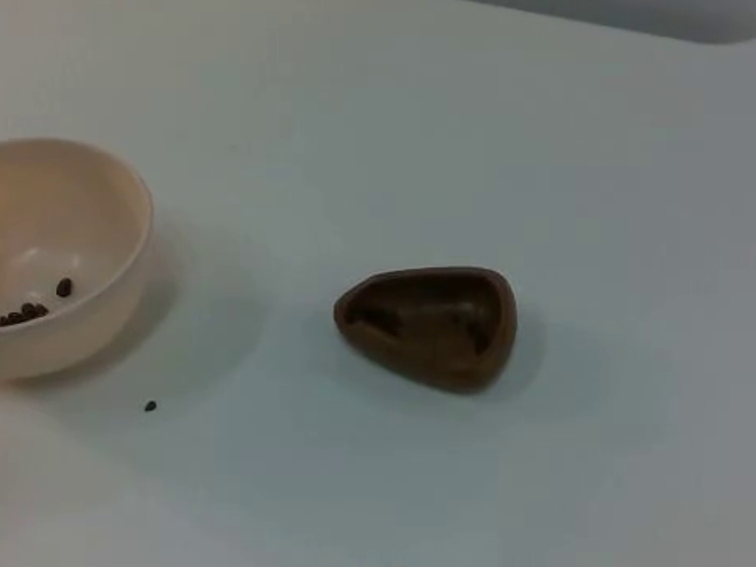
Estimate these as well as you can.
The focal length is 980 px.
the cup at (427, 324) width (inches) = 3.6
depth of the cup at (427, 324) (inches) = 20.6
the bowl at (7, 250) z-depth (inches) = 22.0
